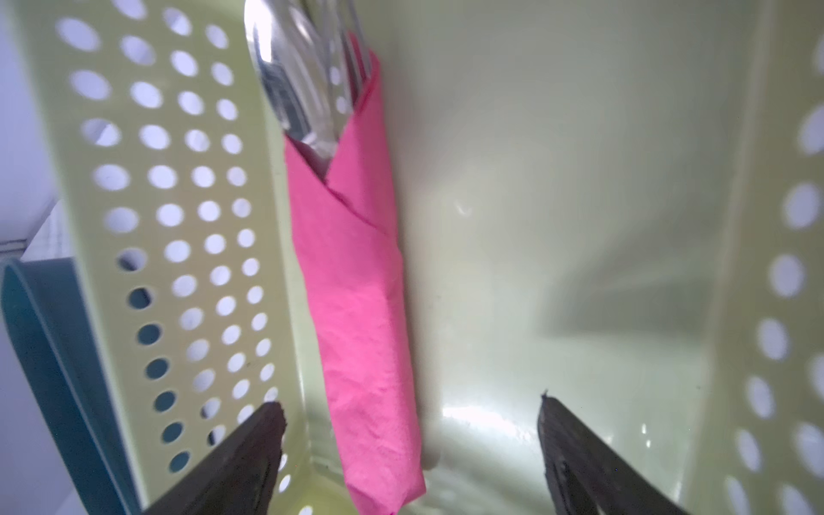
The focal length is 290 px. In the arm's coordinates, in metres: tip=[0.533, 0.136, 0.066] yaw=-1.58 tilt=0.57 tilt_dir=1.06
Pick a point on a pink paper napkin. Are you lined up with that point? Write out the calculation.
Pink paper napkin: at (356, 290)
Where the gripper would land: (450, 349)
Error right in the picture ≈ -0.030 m
Error up in the picture ≈ 0.030 m
Picture right, in the arm's axes = (cos(yaw), sin(yaw)) = (cos(-1.58), sin(-1.58)) = (-0.009, -1.000)
Picture up, in the arm's axes = (-sin(yaw), cos(yaw)) = (1.000, -0.009)
Move = error right · picture right + error up · picture up = -0.030 · (-0.009, -1.000) + 0.030 · (1.000, -0.009) = (0.030, 0.030) m
Goal = tip + move = (0.533, 0.136) + (0.030, 0.030) = (0.563, 0.166) m
Distance to move = √(0.030² + 0.030²) = 0.042 m
Lined up (within 0.02 m)? 0.042 ≥ 0.02, so no
